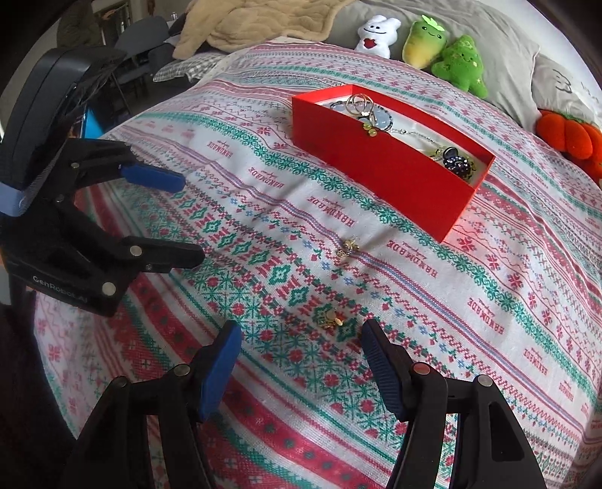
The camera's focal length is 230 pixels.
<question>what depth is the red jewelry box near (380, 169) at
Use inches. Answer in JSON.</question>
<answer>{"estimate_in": 6.3}</answer>
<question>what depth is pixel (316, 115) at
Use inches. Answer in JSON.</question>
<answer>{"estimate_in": 6.7}</answer>
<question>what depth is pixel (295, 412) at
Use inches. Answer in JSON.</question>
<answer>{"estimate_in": 3.5}</answer>
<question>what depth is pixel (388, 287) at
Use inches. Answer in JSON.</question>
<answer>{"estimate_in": 5.3}</answer>
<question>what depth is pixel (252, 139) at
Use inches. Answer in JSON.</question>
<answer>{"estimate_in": 8.1}</answer>
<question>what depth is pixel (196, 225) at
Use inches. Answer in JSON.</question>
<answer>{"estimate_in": 6.3}</answer>
